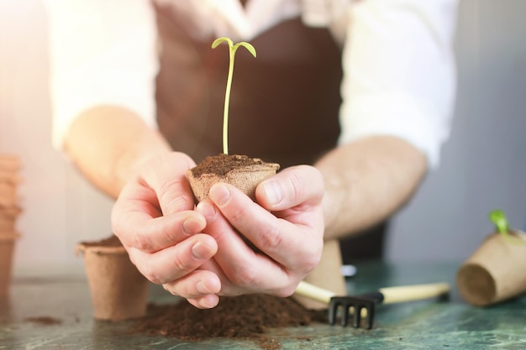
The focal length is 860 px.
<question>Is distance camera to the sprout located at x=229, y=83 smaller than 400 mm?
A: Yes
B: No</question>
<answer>B</answer>
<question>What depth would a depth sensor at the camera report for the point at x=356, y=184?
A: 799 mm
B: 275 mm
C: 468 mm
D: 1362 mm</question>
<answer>A</answer>
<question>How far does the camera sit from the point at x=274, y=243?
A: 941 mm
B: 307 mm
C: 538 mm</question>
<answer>C</answer>
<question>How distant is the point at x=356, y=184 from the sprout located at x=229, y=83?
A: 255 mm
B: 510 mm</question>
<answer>A</answer>
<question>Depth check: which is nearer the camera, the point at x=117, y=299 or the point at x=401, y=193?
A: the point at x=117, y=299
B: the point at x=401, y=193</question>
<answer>A</answer>
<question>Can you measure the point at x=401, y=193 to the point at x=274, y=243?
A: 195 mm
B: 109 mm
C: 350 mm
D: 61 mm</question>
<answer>C</answer>
